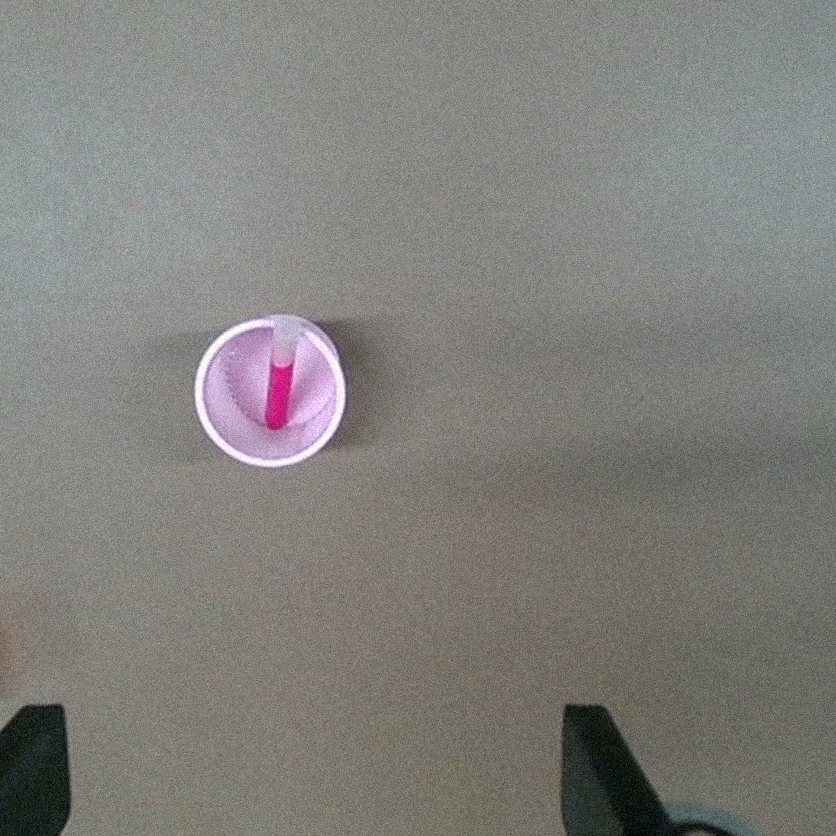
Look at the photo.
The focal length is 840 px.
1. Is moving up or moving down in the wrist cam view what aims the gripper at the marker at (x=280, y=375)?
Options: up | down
up
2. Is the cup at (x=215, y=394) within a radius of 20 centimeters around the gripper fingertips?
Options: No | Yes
No
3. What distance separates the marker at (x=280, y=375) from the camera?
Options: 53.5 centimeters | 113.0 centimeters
53.5 centimeters
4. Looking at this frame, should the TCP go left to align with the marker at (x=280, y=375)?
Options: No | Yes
Yes
